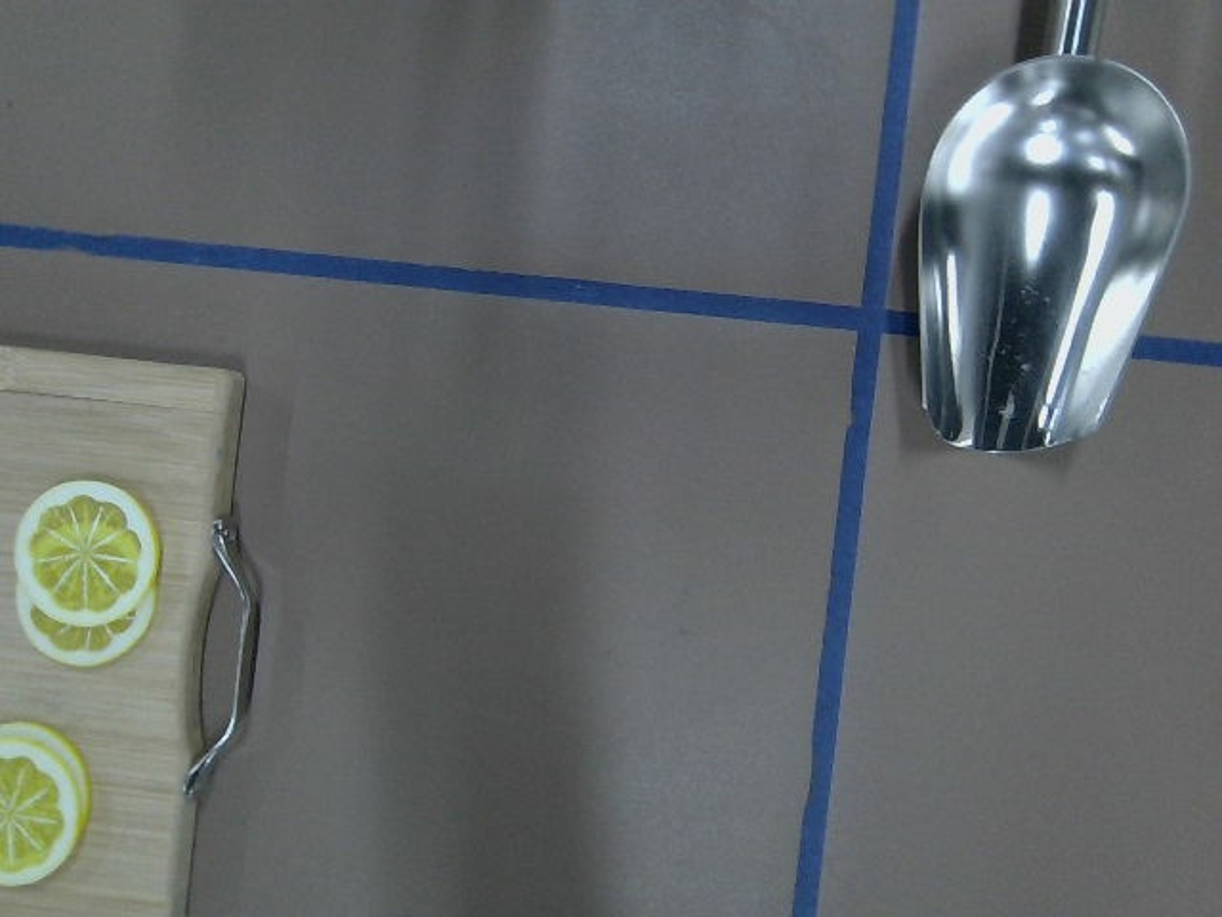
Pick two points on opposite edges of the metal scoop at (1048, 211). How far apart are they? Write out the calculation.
Real size ≈ 14.9 cm
Edge pixels: (957, 443), (1108, 61)
Size in the image = sqrt((1108 - 957)^2 + (443 - 61)^2) = 411 px
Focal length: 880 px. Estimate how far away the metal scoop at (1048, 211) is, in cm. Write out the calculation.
Depth = focal length * real size / size in the image = 880 * 14.9 / 411 = 31.9 cm
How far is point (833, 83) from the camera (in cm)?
37.2
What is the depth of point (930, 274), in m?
0.347
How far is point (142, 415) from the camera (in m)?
0.366
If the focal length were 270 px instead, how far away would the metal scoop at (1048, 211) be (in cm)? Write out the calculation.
Depth = focal length * real size / size in the image = 270 * 14.9 / 411 = 9.8 cm
